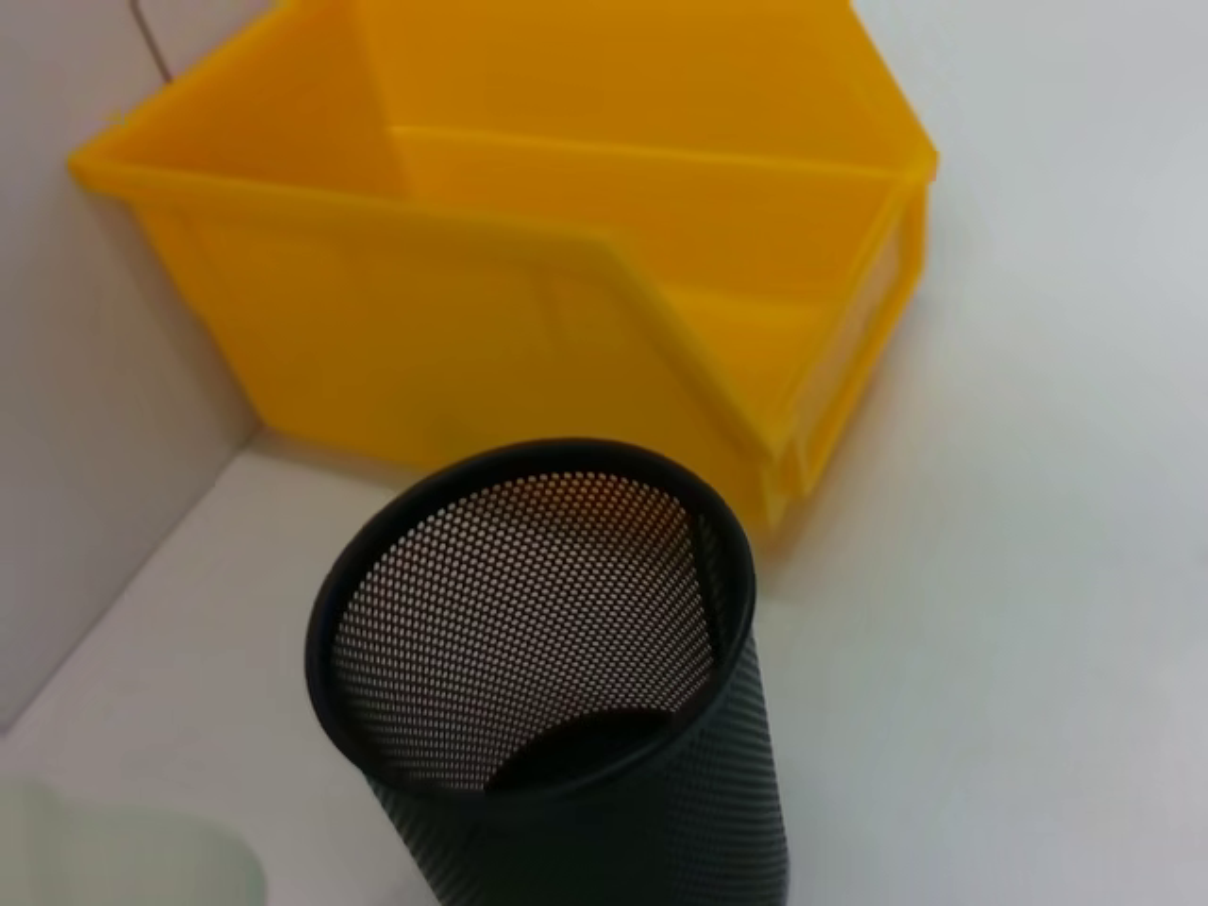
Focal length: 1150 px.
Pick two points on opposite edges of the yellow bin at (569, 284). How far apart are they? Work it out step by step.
True span: about 23.6 cm
Opposite edges: (168, 272), (920, 272)
Span in the image = 920 - 168 = 752 px
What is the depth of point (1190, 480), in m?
0.327
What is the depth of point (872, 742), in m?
0.288
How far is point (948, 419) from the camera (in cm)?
36.2
